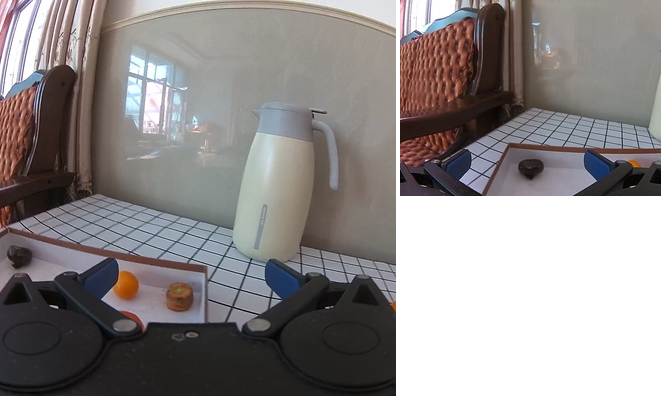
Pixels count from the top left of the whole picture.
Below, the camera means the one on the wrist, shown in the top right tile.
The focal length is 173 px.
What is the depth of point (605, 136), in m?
0.432
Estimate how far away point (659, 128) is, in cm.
37.7
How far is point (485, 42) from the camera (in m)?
0.536
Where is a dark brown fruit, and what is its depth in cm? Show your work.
Location: (530, 168)
Edge pixels: (521, 174), (540, 159)
Size in the image = √((540 − 521)² + (174 − 159)²) = 24 px
Real size ≈ 3.9 cm
Distance from the camera = focal length × real size / size in the image = 173 × 3.9 / 24 = 28.1 cm
